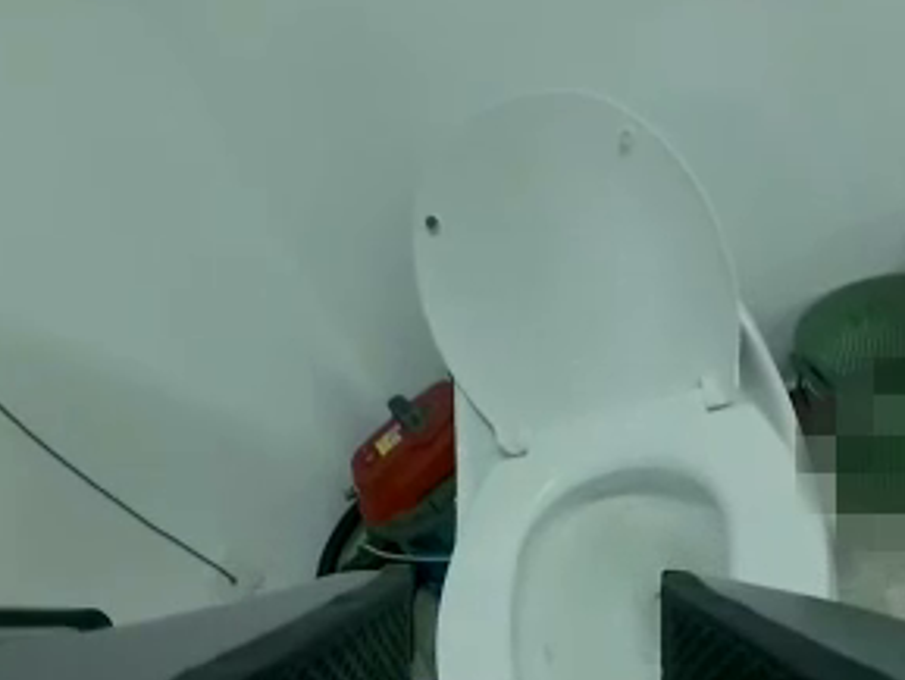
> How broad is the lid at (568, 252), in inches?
About 14.6 in
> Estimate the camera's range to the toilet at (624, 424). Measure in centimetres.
About 55.8 cm
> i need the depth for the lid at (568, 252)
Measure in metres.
About 0.548 m
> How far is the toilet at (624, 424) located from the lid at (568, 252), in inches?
About 8.5 in
